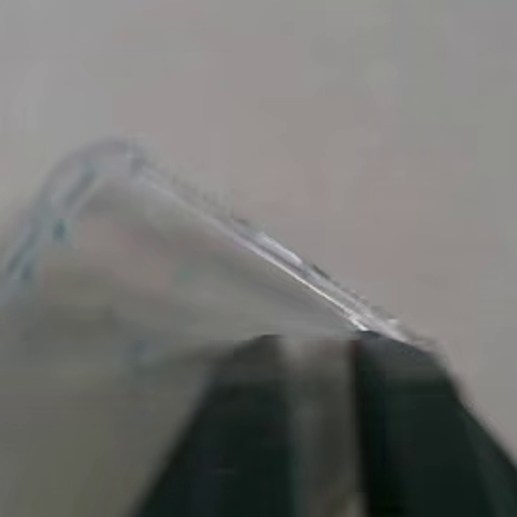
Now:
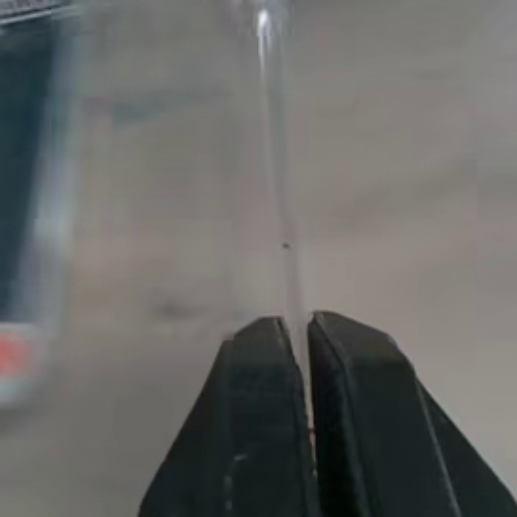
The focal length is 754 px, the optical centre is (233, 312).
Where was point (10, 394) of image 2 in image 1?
out of view
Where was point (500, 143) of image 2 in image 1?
out of view
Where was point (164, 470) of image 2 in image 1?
on the gripper
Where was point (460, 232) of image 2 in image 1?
out of view
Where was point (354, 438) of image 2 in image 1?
on the gripper
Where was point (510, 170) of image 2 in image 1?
out of view
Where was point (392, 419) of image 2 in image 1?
on the gripper
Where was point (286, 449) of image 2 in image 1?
on the gripper
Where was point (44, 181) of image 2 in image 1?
out of view
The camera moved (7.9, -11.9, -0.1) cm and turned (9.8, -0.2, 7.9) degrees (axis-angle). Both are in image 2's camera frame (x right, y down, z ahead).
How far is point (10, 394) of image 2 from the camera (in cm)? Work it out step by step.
Match in image 1: out of view, so can't triangulate
Depth ≈ 13.6 cm
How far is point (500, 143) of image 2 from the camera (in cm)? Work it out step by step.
Match in image 1: out of view, so can't triangulate
Depth ≈ 14.2 cm
